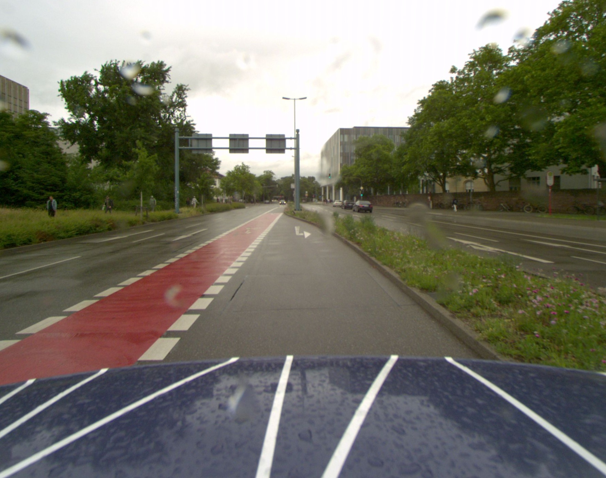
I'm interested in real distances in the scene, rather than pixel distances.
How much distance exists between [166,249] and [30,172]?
74.9ft

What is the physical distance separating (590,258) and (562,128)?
17.3 metres

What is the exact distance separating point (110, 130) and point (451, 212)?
39.1 meters

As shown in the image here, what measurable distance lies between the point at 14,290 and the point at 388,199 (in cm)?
5716

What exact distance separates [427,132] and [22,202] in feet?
132

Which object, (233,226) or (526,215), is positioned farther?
(526,215)

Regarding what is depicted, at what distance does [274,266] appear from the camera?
7.89 m

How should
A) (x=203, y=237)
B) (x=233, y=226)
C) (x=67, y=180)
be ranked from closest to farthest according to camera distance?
(x=203, y=237) → (x=233, y=226) → (x=67, y=180)

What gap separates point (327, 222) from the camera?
59.5 feet

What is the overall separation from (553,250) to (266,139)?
21.9 m

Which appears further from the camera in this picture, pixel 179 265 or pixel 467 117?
pixel 467 117

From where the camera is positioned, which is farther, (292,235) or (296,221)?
(296,221)

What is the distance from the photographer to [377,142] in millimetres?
67307

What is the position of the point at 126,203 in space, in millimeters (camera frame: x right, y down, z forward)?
(-18240, -3660, 30869)

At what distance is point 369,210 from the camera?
3848cm

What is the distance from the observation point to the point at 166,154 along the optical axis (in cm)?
3610

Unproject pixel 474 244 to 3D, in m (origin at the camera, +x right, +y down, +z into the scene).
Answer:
(6.03, 0.15, 11.30)

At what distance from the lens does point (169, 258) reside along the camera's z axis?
9.25 metres

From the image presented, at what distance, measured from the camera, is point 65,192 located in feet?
84.1

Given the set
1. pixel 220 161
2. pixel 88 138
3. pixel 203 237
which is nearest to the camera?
pixel 203 237

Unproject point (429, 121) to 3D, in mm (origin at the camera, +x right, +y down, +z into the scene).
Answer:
(16005, -15060, 38639)

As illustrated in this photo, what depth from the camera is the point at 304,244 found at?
448 inches

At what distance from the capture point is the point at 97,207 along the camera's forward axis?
2735 cm
